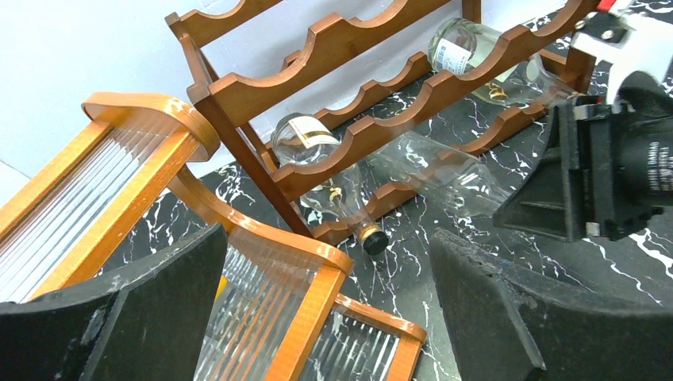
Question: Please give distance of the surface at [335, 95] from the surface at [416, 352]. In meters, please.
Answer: 0.436 m

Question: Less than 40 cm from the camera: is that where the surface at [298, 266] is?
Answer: yes

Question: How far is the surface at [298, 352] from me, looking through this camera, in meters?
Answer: 0.227 m

